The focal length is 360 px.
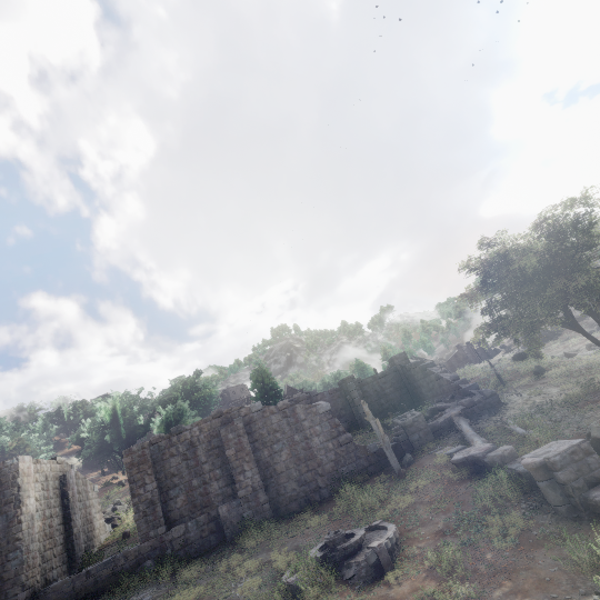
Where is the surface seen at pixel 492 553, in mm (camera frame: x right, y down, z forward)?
(5014, 6663, 10100)

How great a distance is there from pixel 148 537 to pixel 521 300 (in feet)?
77.7

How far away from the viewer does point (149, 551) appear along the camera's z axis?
17089 mm

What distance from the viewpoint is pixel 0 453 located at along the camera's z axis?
6101 centimetres

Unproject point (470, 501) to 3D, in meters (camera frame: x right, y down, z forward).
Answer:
(5.74, 6.85, 12.93)

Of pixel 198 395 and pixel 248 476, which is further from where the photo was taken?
pixel 198 395

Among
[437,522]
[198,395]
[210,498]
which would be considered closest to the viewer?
[437,522]

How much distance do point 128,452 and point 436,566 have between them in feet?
49.7

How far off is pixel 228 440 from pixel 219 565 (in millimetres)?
5362

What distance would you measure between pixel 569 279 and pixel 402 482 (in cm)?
1332

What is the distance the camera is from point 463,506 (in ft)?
42.2

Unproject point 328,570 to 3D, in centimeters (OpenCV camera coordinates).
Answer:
(79, 818, 1134)

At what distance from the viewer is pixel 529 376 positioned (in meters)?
27.3

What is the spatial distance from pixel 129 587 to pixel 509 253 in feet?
79.4

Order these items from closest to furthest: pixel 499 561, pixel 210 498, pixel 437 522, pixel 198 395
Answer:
pixel 499 561
pixel 437 522
pixel 210 498
pixel 198 395

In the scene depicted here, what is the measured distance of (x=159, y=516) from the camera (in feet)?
58.0

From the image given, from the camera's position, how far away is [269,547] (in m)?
15.2

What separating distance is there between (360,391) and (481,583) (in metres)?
20.9

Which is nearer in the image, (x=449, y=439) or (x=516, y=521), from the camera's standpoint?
(x=516, y=521)

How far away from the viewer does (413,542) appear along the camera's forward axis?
1203cm

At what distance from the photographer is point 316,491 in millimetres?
18888

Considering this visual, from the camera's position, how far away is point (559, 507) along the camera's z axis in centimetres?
1046

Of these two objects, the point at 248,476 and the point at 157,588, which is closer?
the point at 157,588
